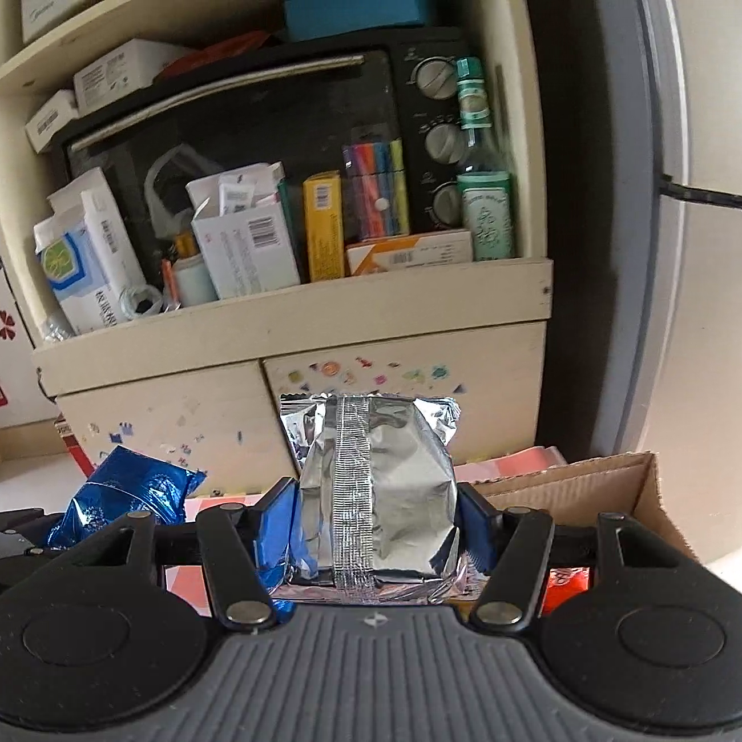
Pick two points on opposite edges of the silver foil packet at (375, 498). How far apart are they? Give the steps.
Physical size: about 4.4 cm
Edges: (299, 496), (456, 501)
Size in pixels = sqrt((456 - 299)^2 + (501 - 496)^2) = 157 px
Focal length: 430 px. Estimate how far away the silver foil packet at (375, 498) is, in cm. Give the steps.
Distance from the camera = focal length * physical size / size in pixels = 430 * 4.4 / 157 = 12.1 cm
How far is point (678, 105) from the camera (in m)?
0.180
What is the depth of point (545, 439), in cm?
47.4
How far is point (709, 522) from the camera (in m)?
0.406
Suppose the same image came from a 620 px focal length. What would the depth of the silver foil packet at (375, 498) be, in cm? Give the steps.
Distance from the camera = focal length * physical size / size in pixels = 620 * 4.4 / 157 = 17.4 cm
